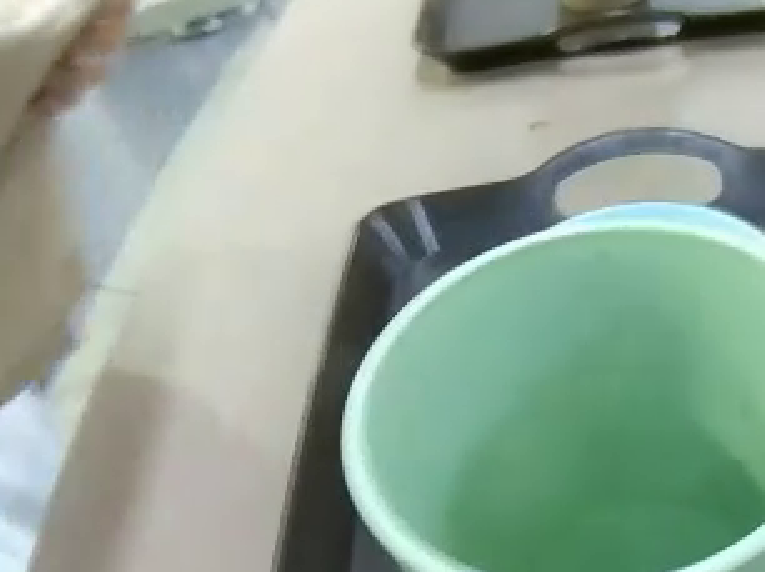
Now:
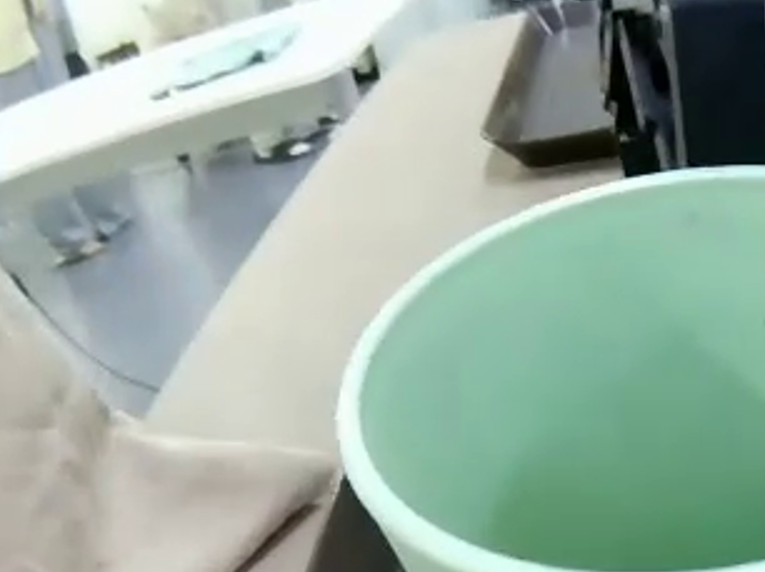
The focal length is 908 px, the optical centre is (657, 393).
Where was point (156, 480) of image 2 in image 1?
[132, 398]
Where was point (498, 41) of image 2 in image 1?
out of view
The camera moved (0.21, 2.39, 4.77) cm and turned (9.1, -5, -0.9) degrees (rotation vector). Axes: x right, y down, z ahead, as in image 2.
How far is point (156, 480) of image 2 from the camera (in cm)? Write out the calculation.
In image 1: (132, 398)
Lens distortion: too large to triangulate
Estimated depth ≈ 36.9 cm
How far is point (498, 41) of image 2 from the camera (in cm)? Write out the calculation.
In image 1: out of view, so can't triangulate
Estimated depth ≈ 88.1 cm
